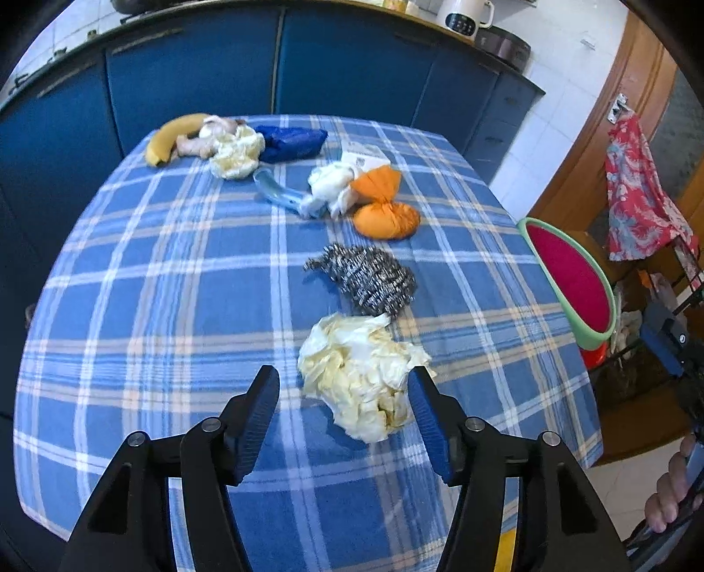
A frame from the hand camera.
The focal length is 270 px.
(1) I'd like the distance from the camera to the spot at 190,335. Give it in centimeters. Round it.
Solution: 16 centimeters
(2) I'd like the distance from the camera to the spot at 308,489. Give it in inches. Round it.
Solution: 5 inches
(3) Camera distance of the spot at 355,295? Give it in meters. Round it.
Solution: 0.17 meters
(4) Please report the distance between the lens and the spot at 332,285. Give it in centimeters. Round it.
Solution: 20 centimeters
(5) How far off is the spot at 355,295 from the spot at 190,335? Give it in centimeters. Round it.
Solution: 11 centimeters
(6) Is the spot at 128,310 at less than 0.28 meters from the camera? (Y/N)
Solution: Y
